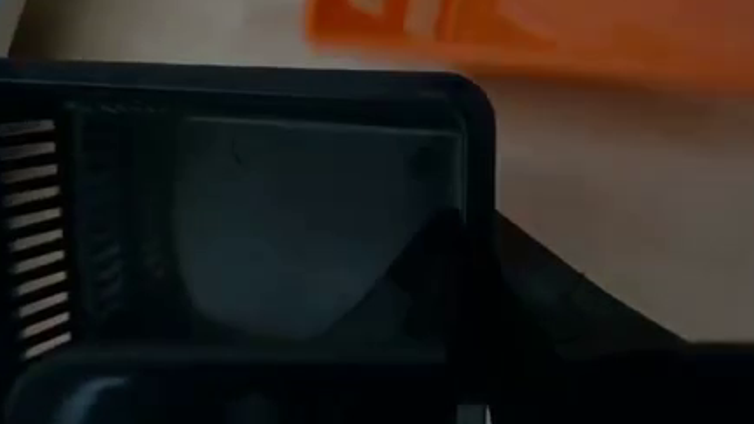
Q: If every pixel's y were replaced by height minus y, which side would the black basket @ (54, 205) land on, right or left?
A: Left
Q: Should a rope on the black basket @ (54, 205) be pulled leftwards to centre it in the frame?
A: No
